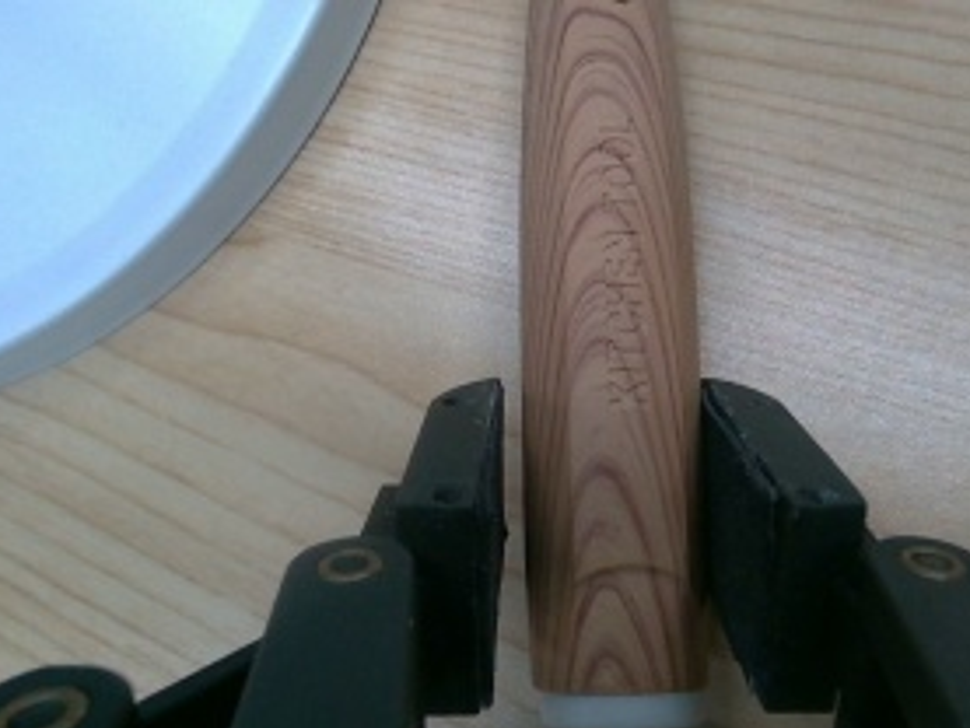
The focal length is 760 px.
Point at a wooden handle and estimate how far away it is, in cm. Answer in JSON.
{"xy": [611, 376], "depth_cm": 8.7}
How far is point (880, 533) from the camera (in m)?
0.11
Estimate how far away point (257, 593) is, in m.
0.12
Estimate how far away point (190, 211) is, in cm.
12.4
